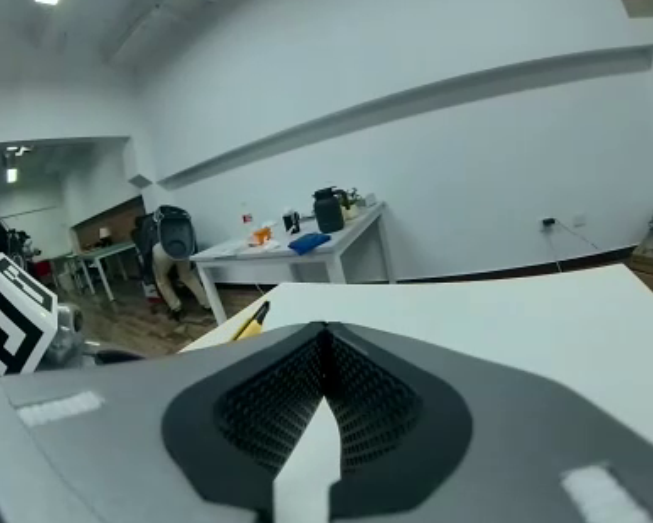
The distance from the camera to the spot at pixel (x=202, y=181) comes out to 250 cm.
The distance from the camera to the spot at pixel (x=266, y=190) comes out to 217 cm.
The distance from the camera to the spot at pixel (x=219, y=241) comes out to 267 cm.
The distance from the camera to the spot at pixel (x=202, y=224) comes out to 272 cm.
The distance from the camera to the spot at pixel (x=460, y=78) comes out to 120 cm.
